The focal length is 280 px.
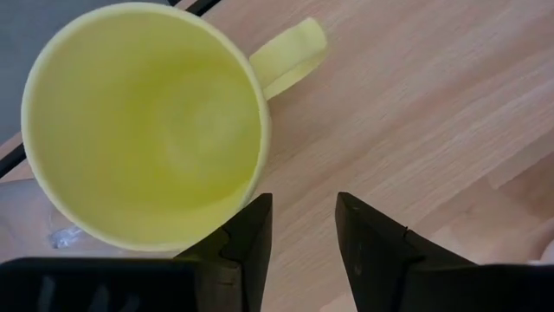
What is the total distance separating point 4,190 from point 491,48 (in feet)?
1.11

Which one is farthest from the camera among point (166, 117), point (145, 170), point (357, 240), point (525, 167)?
point (525, 167)

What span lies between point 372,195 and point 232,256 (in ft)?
0.49

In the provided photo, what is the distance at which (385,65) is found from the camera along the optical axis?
7.04 inches

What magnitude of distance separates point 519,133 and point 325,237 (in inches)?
5.75

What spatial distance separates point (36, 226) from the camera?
0.641 feet

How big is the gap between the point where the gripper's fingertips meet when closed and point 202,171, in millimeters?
79

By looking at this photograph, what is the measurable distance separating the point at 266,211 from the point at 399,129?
0.433 ft

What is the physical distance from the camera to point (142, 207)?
0.397 feet

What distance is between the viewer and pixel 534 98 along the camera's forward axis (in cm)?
17.8

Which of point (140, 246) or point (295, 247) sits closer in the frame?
point (140, 246)

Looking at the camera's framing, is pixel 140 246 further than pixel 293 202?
No

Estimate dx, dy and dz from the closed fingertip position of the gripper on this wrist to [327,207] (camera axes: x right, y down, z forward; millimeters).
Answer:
(23, 14, 82)

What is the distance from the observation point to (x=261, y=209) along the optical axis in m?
0.09

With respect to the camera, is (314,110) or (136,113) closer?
(136,113)

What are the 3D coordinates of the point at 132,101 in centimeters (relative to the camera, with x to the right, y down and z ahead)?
(-7.2, -2.8, 13.6)

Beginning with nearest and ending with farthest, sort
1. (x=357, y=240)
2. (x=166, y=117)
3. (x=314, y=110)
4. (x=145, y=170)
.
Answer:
(x=357, y=240) < (x=145, y=170) < (x=166, y=117) < (x=314, y=110)

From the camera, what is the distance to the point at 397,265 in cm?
6.2

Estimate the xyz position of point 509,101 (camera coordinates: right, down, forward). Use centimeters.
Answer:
(14.9, -3.7, 18.0)

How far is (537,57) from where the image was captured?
0.17 meters

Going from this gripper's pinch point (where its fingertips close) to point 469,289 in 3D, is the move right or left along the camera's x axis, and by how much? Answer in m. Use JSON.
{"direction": "right", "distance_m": 0.018}

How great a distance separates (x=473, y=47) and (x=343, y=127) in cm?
9.5

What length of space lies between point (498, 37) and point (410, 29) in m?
0.06

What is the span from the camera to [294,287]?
0.650ft

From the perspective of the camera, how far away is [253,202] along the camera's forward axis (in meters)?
0.10

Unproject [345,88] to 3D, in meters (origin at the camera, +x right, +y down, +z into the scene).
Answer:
(0.043, -0.046, 0.182)

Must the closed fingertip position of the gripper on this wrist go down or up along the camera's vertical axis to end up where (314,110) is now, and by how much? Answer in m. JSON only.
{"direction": "up", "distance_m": 0.051}
